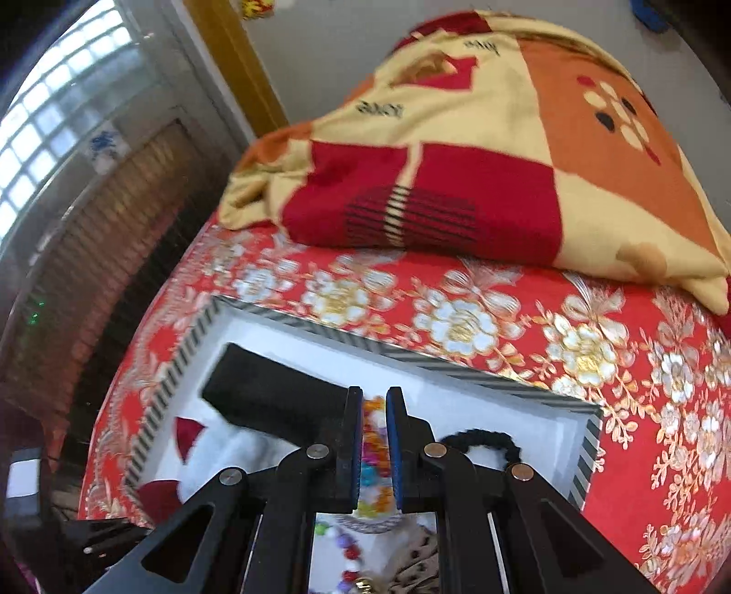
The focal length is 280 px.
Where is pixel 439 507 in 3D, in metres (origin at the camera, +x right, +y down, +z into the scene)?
(0.019, 0.048, 0.061)

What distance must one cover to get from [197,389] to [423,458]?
249 millimetres

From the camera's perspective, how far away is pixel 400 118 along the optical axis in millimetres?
245

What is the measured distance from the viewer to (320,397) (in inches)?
6.95

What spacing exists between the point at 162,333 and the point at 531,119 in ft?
1.652

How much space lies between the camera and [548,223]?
17.7 cm

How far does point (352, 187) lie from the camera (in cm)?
25.3

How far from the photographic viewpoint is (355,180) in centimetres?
25.8

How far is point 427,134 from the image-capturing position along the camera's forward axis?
23.3 centimetres

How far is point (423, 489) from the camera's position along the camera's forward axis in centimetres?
6.6

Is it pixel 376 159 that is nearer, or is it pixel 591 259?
pixel 591 259

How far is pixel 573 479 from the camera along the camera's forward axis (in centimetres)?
11.7

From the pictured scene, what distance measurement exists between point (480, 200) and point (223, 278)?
298 mm

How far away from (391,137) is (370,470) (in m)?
0.307

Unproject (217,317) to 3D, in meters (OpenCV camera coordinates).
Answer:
(-0.149, -0.007, 0.253)

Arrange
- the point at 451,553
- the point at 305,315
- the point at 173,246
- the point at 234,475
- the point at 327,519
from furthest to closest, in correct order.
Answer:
the point at 173,246 → the point at 305,315 → the point at 327,519 → the point at 234,475 → the point at 451,553

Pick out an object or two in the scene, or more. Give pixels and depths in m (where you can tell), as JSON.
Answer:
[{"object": "black scrunchie", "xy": [480, 438], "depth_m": 0.152}, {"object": "folded blanket", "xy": [457, 160], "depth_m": 0.213}, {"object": "rainbow bead strand", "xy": [373, 462]}]

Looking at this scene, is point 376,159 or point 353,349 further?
point 376,159
